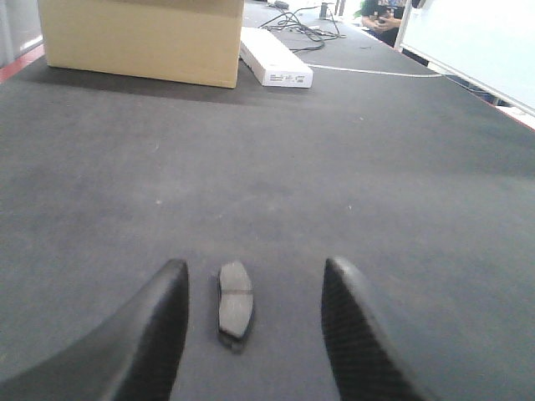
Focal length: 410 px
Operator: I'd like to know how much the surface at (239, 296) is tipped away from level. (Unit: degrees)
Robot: Around 2 degrees.
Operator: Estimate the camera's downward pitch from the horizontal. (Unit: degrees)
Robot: Around 32 degrees.
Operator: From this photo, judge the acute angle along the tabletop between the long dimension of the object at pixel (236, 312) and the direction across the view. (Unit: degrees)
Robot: Around 84 degrees.
